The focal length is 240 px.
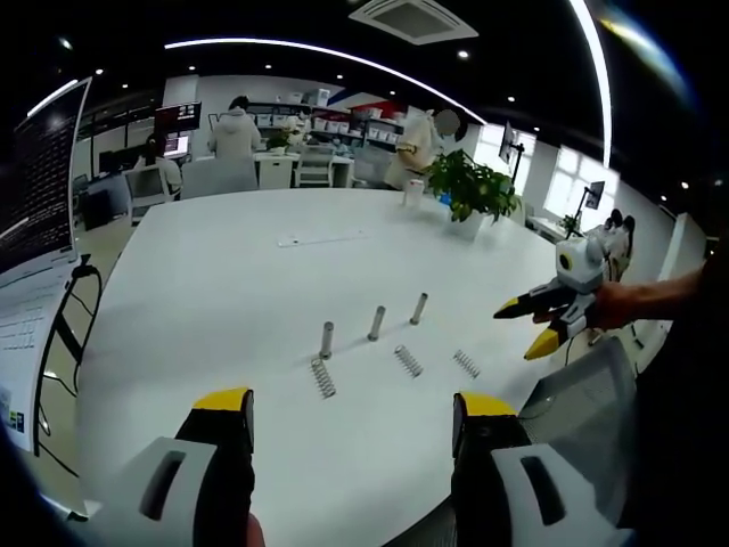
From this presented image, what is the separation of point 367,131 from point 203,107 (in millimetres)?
3705

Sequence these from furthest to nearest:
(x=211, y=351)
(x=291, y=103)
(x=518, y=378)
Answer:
(x=291, y=103), (x=518, y=378), (x=211, y=351)

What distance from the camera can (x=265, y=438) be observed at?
0.661 feet

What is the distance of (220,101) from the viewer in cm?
343.9

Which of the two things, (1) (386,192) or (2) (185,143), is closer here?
(1) (386,192)

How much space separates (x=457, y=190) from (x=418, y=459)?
829mm

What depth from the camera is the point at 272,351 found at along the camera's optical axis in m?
0.302

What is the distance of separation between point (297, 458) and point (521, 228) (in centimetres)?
193.0

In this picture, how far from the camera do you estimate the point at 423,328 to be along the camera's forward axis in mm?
396

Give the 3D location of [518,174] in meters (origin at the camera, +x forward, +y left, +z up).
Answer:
(4.290, -3.747, 2.560)

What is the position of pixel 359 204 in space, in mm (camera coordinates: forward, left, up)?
(993, -3, 342)

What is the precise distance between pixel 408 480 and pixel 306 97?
6.223 meters

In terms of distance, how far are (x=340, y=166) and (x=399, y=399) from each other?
3.372 m

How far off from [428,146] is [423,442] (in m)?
1.679

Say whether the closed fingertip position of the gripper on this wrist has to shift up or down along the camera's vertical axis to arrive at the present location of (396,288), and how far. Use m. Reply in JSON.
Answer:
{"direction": "up", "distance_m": 0.049}

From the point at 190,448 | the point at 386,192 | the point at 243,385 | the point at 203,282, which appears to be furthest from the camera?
the point at 386,192

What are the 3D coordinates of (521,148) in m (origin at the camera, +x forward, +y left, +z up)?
(1.549, -1.468, 1.226)

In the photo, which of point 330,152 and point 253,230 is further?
point 330,152

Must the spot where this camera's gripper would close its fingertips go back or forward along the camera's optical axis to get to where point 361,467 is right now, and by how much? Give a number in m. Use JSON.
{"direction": "forward", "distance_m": 0.078}

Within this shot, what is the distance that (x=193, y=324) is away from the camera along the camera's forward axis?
304mm

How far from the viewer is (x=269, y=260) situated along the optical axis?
0.496 meters

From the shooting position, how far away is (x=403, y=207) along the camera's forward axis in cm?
109.9

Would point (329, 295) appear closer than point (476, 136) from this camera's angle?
Yes

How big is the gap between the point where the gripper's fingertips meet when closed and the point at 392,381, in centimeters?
19.8

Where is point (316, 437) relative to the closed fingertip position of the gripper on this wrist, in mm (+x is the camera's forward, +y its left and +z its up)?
(101, 49, -103)

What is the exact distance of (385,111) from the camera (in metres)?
5.063

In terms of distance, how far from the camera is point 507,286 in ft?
1.950
